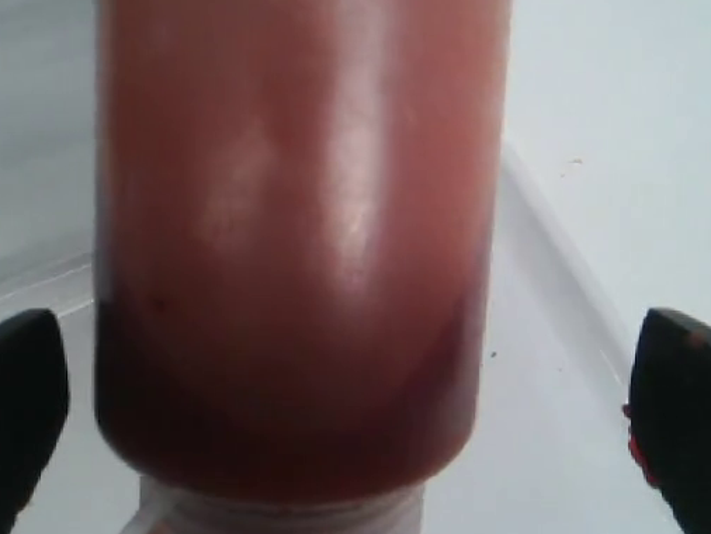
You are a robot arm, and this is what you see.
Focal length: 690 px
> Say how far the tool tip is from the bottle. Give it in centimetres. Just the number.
6.3
